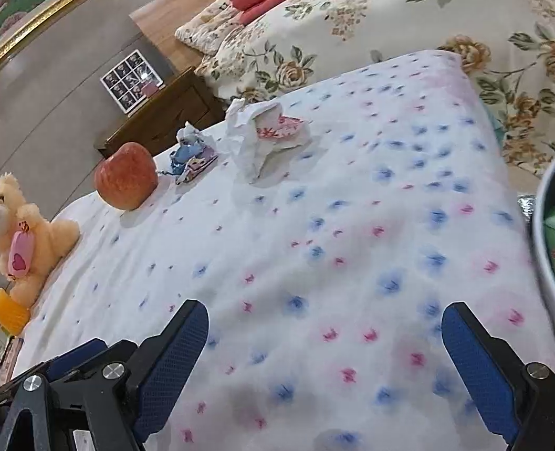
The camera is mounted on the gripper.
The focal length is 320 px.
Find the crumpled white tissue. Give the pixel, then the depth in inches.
(266, 138), 10.7 inches

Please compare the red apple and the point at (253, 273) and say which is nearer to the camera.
Weighing the red apple against the point at (253, 273) for camera distance, the nearer is the point at (253, 273).

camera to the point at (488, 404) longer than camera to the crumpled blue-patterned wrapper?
No.

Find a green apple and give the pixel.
I can't find the green apple in this picture.

